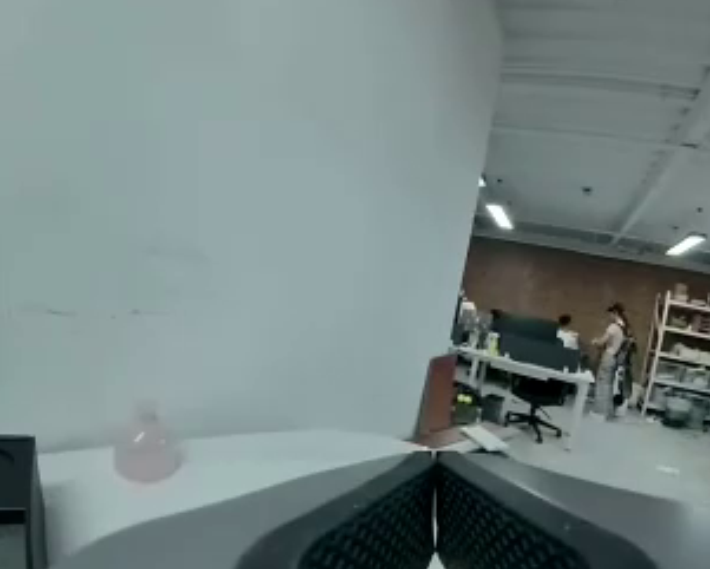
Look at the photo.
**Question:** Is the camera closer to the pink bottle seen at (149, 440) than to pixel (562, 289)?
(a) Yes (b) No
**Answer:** a

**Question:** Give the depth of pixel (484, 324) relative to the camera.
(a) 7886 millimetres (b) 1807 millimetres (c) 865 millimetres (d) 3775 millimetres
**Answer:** d

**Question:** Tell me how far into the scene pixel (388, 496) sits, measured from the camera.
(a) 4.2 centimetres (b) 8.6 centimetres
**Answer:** b

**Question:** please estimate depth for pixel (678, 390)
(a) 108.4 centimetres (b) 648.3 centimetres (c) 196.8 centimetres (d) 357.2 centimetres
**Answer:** d

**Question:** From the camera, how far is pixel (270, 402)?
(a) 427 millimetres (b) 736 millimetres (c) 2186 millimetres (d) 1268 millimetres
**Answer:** b

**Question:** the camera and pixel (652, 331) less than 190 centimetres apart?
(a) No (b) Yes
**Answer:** a

